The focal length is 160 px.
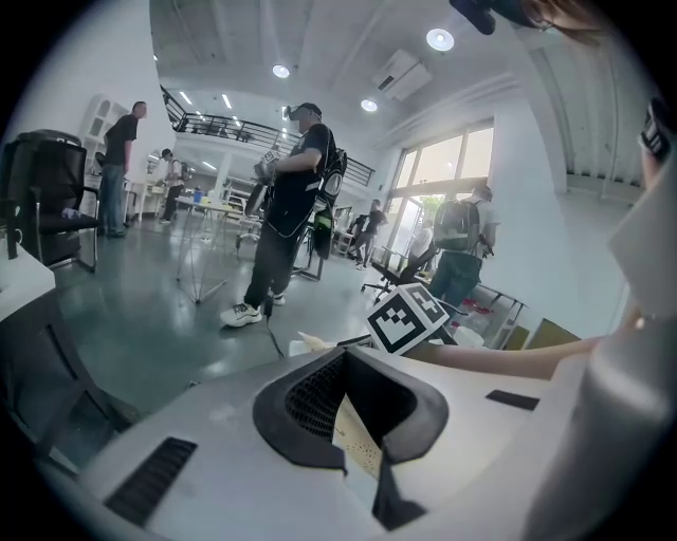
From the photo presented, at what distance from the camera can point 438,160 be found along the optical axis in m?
3.419

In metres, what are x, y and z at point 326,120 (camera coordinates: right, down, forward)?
(-0.560, -5.358, 4.522)

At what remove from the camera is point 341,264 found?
147.07 inches

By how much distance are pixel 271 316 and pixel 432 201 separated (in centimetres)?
417.9

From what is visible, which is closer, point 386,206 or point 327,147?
point 327,147

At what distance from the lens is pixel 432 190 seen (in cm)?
342.6

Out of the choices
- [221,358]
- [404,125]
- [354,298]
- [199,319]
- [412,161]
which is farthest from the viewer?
[412,161]

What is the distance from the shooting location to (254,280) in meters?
0.939

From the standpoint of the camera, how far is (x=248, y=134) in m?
4.108

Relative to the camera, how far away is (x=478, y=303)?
1.640m

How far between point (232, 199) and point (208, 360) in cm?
599.8

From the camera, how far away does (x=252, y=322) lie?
94.7cm

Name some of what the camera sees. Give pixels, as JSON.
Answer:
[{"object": "small beige slip", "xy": [358, 444]}]

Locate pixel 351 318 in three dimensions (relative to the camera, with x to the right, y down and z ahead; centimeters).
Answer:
(9.4, 47.3, 147.6)

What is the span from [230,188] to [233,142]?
63.59 inches

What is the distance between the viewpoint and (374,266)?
7.535 feet

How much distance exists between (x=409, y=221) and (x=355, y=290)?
293.3 cm

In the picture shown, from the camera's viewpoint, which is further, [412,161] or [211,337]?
[412,161]
